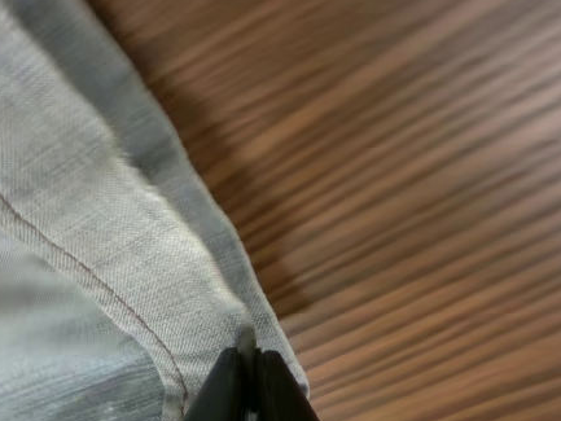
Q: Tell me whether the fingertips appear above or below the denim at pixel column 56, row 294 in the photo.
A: Below
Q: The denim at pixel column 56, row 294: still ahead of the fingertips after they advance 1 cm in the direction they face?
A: Yes
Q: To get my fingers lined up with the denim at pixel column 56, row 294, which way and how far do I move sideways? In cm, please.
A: 5.6 cm to the left
